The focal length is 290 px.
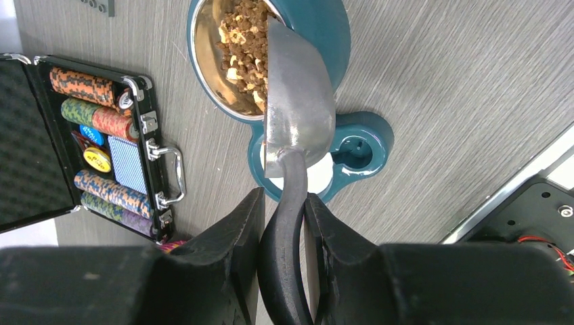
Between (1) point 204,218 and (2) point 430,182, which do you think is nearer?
(2) point 430,182

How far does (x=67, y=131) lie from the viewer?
49.7 cm

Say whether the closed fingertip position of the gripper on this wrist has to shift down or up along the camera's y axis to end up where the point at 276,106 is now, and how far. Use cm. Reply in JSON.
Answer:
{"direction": "up", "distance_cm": 4.6}

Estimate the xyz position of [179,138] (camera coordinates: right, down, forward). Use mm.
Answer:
(-162, -37, 435)

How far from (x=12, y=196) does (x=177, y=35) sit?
1.442ft

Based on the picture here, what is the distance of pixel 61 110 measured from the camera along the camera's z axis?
1.463ft

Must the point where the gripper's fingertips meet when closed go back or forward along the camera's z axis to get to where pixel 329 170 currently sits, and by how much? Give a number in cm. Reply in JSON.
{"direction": "forward", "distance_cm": 17.3}

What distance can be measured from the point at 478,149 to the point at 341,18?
0.179 m

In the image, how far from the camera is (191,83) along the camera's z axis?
38.2cm

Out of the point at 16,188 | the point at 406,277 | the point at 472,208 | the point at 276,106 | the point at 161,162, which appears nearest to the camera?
the point at 406,277

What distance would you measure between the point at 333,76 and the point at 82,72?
0.375 m

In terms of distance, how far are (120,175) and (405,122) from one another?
453 mm

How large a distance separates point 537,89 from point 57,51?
0.630 metres

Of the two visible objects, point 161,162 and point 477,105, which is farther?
point 161,162

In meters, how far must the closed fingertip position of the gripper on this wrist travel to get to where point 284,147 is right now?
0.026

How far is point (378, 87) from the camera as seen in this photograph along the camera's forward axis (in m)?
0.290

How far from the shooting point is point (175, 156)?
17.50 inches

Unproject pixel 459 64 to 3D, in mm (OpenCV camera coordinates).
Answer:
(150, -86, 254)

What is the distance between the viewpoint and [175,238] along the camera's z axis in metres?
0.559

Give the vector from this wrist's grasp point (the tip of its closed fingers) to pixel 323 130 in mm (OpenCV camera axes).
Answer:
(22, -35, 12)

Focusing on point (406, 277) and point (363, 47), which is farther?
point (363, 47)

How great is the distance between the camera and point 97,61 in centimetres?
43.6

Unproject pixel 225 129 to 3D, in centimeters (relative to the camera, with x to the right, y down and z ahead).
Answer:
(-8.5, -4.5, 39.4)

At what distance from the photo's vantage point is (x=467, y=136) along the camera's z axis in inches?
10.85

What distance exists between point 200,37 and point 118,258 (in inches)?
11.45

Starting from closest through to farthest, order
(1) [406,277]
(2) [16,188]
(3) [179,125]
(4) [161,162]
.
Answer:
(1) [406,277], (3) [179,125], (4) [161,162], (2) [16,188]

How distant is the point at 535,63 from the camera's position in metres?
0.232
